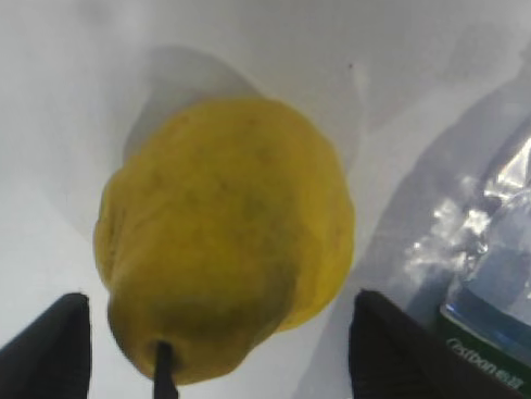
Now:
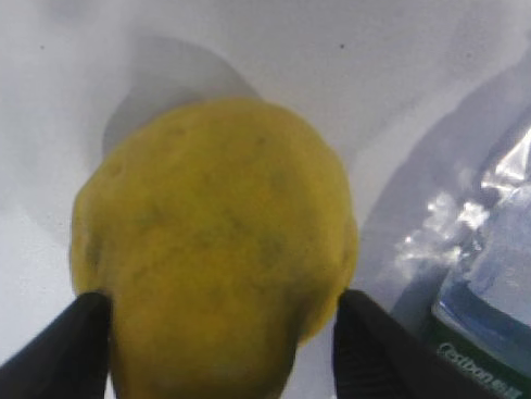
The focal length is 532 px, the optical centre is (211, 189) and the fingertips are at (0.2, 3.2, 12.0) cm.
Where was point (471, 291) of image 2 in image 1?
[476, 290]
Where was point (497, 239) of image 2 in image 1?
[499, 241]
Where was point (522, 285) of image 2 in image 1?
[523, 283]
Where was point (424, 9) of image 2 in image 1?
[425, 29]
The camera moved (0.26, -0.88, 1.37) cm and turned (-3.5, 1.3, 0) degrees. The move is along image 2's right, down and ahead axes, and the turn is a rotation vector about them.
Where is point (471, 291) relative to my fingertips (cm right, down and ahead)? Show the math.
Match in image 1: (476, 290)
Lens distortion: small
With the camera's turn undone = (476, 290) rotated by (3.5, -1.3, 0) degrees = (459, 256)
Disparity in y = 256 − 291 = -35 px
Pixels from centre = 256 − 189 = 67 px
Depth = (focal length × move down − pixels from centre × move ahead) / disparity = (532 × (-0.88) − 67 × 1.37) / (-35) = (-468.16 − 91.79) / (-35) = -559.95 / (-35) = 16.0 cm
Right of the camera = (x − centre x) × depth / focal length = (471 − 211) × 16.0 / 532 = 7.8 cm
Down from the camera = (y − centre y) × depth / focal length = (291 − 189) × 16.0 / 532 = 3.1 cm
From the fingertips = (right, down, depth) − fingertips = (7.8, 3.1, 16.0) − (0.2, 3.2, 12.0) = (7.6, -0.1, 4.0) cm
Is that point where the fingertips would close? no
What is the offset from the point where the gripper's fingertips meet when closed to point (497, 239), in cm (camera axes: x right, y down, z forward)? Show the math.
Match in image 1: (499, 241)
Lens distortion: small
With the camera's turn undone = (499, 241) rotated by (3.5, -1.3, 0) degrees = (482, 208)
Disparity in y = 208 − 239 = -31 px
Pixels from centre = 208 − 189 = 19 px
Depth = (focal length × move down − pixels from centre × move ahead) / disparity = (532 × (-0.88) − 19 × 1.37) / (-31) = (-468.16 − 26.03) / (-31) = -494.19 / (-31) = 15.9 cm
Right of the camera = (x − centre x) × depth / focal length = (497 − 211) × 15.9 / 532 = 8.5 cm
Down from the camera = (y − centre y) × depth / focal length = (239 − 189) × 15.9 / 532 = 1.5 cm
From the fingertips = (right, down, depth) − fingertips = (8.5, 1.5, 15.9) − (0.2, 3.2, 12.0) = (8.3, -1.7, 3.9) cm
Is that point where the fingertips would close? no
